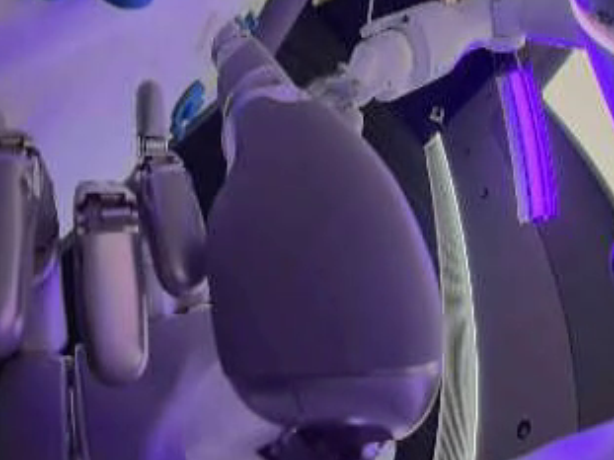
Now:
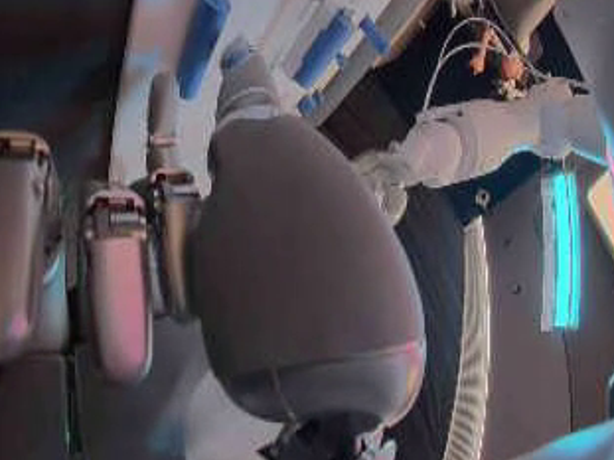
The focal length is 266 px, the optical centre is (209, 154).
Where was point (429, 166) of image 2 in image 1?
[380, 79]
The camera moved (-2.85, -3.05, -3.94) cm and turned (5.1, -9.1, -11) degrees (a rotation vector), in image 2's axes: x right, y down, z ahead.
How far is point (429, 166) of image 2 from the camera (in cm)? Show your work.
Match in image 1: (380, 79)
Lens distortion: too large to triangulate
Depth by eye ≈ 35.1 cm
